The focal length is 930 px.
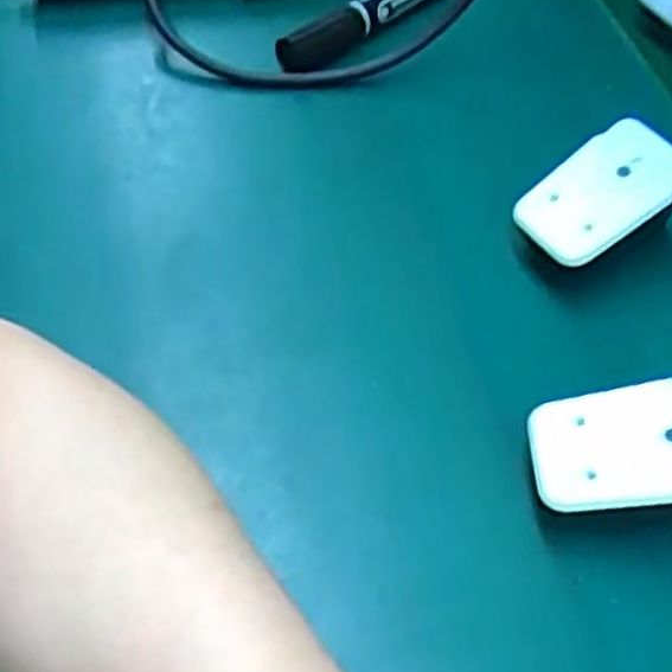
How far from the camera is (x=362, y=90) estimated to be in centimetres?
47.7

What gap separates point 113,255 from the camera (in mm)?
423

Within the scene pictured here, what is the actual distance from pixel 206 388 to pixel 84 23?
0.26m

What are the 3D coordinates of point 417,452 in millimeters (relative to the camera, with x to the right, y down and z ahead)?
(31, 45, 364)

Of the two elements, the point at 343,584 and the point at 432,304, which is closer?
the point at 343,584

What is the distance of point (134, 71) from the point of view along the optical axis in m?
0.48

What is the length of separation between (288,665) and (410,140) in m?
0.29

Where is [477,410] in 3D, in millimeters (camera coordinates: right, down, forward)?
(56, 30, 375)

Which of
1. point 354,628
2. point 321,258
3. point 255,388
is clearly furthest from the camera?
point 321,258

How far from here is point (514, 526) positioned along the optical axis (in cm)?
34.2

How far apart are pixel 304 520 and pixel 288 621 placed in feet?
0.30

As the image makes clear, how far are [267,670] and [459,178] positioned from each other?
277 mm

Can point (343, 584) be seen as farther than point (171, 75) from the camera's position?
No

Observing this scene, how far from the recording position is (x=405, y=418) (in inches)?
14.68

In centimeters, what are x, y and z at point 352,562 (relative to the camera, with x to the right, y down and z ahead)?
(0.6, 8.0, 33.4)

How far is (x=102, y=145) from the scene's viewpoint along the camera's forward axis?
45.6cm

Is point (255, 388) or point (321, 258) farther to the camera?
point (321, 258)

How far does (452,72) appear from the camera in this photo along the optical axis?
18.47 inches

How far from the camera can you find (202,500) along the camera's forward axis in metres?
0.26

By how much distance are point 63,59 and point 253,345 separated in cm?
22.3

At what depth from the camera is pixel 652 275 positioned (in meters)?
0.41

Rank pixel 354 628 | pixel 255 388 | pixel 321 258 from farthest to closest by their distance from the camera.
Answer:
pixel 321 258 → pixel 255 388 → pixel 354 628

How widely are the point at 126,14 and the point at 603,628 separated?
39.6cm
